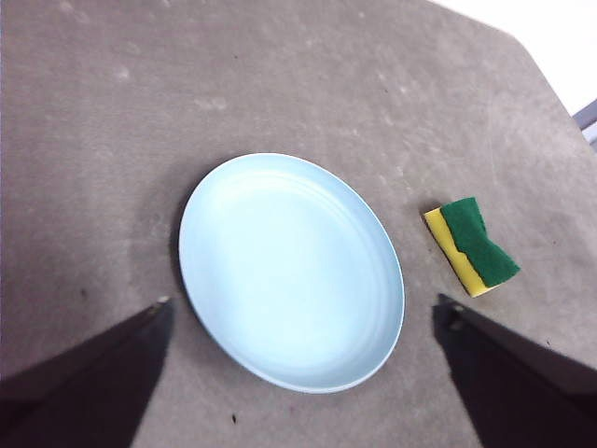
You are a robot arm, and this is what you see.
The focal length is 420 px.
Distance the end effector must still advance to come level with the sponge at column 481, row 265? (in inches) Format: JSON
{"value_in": 11.3}
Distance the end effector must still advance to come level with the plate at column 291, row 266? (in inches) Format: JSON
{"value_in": 8.1}
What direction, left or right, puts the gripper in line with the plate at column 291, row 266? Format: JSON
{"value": "left"}
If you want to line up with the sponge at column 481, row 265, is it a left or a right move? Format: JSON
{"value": "right"}
